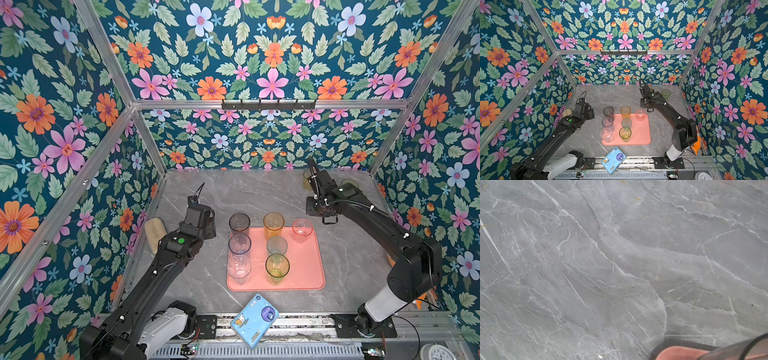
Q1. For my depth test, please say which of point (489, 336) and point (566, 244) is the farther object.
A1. point (566, 244)

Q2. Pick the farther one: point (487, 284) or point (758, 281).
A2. point (758, 281)

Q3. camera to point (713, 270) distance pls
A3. approx. 35.9 centimetres

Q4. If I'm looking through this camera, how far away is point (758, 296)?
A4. approx. 35.4 centimetres

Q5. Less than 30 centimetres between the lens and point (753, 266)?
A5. no

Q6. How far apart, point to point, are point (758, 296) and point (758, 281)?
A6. approx. 2.3 centimetres

